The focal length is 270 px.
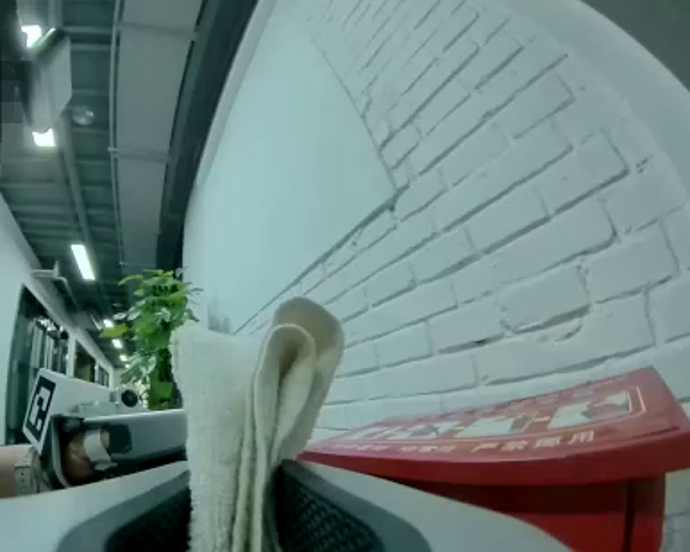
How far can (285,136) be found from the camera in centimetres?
92.4

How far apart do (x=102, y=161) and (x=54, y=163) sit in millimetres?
617

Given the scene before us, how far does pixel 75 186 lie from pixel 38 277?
2074 mm

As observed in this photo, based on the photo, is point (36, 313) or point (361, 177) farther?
point (36, 313)

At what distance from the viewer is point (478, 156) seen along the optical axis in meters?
0.403

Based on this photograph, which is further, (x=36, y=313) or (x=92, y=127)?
(x=36, y=313)

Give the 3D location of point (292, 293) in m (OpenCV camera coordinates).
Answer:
(-0.153, 0.050, 0.790)

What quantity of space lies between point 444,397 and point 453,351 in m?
0.072

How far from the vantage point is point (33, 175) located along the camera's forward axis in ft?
5.910

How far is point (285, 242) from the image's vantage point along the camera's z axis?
33.84 inches

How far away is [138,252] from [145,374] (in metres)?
2.985

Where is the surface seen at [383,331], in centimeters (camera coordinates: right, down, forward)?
(7.4, 10.1, 51.5)

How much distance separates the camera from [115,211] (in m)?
2.527

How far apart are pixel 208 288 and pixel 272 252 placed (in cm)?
98.6

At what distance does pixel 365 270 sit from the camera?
57.2 cm

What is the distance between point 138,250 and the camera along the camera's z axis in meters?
3.116

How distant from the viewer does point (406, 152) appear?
512 millimetres

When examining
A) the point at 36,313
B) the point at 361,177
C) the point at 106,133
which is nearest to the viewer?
the point at 361,177

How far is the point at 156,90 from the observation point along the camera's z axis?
182.2cm

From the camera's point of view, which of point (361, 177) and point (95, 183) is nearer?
point (361, 177)

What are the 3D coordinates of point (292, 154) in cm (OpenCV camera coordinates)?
(-15.5, -40.3, 87.1)

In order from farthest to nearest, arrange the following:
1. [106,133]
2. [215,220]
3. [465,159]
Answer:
[106,133]
[215,220]
[465,159]

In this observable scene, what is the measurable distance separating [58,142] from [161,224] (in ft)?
5.174
